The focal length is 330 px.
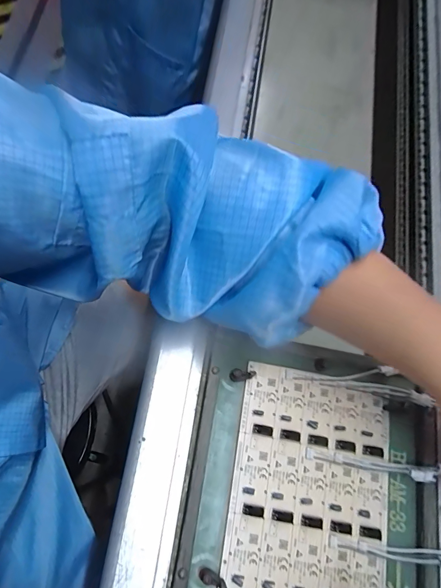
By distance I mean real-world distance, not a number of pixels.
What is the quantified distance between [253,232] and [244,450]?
0.171 metres

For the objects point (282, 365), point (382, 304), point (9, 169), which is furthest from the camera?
point (282, 365)

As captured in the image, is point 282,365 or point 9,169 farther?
point 282,365

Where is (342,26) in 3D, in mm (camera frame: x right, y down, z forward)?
(194, -432, 749)

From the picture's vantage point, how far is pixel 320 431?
28.2 cm

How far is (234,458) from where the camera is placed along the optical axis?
0.259 meters

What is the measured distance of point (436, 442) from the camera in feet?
0.958

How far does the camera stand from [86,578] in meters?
0.365

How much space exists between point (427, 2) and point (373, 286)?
1.844 ft

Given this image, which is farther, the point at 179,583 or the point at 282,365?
the point at 282,365

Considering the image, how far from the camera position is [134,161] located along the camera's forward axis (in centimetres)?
20.0

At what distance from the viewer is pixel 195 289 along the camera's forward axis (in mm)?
255

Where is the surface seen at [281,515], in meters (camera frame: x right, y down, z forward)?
(0.048, 0.182, 0.242)

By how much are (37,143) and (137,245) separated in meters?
0.076

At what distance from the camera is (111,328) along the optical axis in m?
0.499

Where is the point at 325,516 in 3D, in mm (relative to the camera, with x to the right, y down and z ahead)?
(84, 185, 248)

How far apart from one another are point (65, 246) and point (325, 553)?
1.003 ft

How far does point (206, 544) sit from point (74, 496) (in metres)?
0.250

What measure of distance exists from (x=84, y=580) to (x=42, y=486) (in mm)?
146

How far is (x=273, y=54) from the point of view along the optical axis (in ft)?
2.573

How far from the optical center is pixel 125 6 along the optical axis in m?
0.763

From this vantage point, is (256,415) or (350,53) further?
(350,53)

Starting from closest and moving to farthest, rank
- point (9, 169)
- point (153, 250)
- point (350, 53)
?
1. point (9, 169)
2. point (153, 250)
3. point (350, 53)
